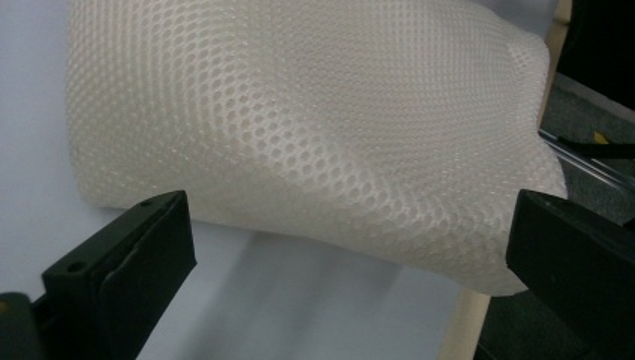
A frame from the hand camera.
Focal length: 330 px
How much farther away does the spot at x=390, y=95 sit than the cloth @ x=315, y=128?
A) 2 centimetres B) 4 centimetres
B
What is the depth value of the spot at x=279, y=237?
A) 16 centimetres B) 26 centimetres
A
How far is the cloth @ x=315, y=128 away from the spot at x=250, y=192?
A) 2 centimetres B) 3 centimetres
B
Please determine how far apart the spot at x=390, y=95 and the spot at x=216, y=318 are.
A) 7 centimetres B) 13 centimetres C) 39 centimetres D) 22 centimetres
B
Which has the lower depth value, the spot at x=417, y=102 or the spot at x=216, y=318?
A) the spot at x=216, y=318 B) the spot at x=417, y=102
A
